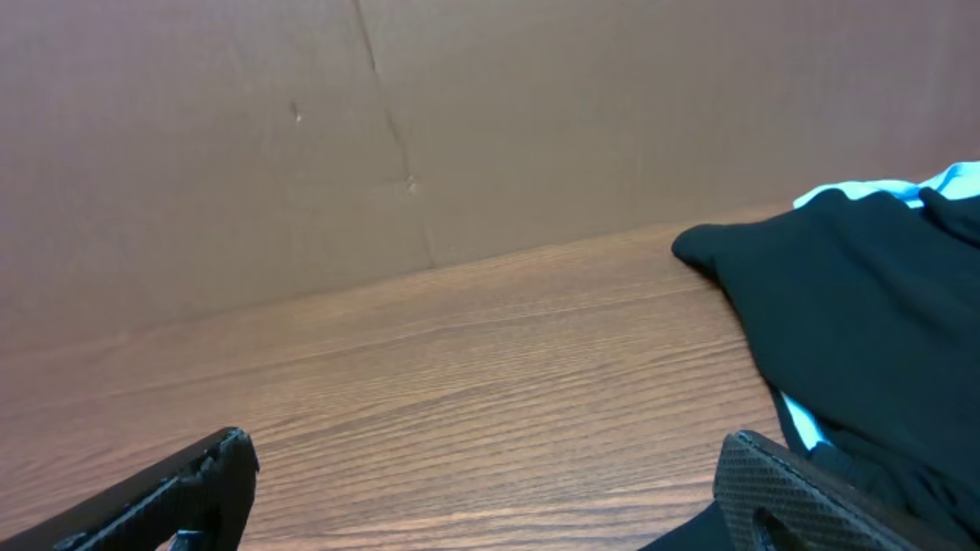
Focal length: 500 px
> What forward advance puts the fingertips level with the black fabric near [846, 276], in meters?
About 0.280 m.
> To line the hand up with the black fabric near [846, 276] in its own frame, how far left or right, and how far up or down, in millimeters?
Move the gripper 280 mm to the right and 91 mm down.
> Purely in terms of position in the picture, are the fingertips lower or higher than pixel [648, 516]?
The fingertips are higher in the picture.
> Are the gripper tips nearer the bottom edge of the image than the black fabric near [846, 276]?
Yes.
